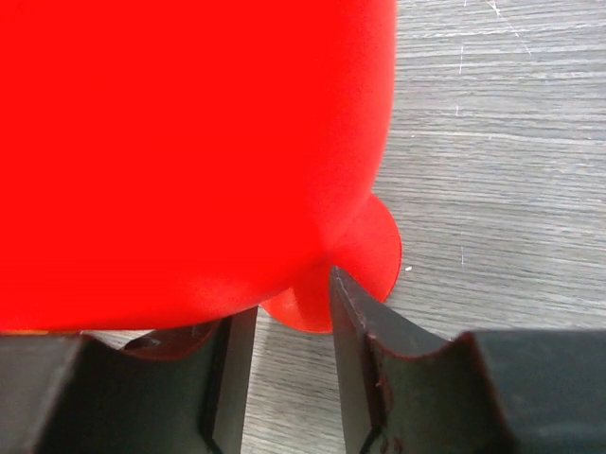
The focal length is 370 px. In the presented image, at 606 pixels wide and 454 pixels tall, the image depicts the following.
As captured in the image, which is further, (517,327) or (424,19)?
(424,19)

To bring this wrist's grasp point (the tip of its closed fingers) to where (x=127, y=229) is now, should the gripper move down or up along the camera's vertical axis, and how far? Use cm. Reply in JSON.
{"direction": "up", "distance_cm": 1.8}

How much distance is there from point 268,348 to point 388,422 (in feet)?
0.382

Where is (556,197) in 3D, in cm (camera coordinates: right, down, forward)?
(10.9, -1.4, 15.6)

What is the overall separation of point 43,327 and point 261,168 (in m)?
0.046

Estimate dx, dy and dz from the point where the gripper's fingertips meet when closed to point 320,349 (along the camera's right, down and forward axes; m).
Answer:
(0.012, 0.035, 0.016)

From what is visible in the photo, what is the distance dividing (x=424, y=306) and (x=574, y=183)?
82 millimetres

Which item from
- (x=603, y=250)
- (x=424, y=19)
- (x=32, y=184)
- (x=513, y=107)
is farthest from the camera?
(x=424, y=19)

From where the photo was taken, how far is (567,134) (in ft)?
0.528

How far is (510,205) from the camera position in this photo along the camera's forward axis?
0.525ft

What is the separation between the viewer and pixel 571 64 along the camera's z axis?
6.63 inches

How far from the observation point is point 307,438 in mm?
158

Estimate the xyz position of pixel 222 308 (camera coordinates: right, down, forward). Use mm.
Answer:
(-16, 16, 78)

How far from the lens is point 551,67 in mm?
170

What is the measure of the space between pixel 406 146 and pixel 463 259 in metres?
0.060

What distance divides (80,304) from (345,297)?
0.226 feet

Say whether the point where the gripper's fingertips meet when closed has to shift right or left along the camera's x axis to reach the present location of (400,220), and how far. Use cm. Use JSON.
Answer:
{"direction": "right", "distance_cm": 4.9}

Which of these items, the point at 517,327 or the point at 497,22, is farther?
the point at 497,22

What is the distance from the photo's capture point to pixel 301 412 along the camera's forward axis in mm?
161

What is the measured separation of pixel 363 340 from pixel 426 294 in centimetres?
9.3

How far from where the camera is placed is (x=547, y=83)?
0.554 feet

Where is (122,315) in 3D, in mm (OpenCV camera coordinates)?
(-31, 15, 66)

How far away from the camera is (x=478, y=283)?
15.6cm

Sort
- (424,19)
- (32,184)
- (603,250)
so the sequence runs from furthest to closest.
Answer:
(424,19) > (603,250) > (32,184)

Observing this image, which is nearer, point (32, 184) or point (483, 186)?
point (32, 184)

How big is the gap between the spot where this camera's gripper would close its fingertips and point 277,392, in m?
0.057

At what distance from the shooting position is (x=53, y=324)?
6.3cm
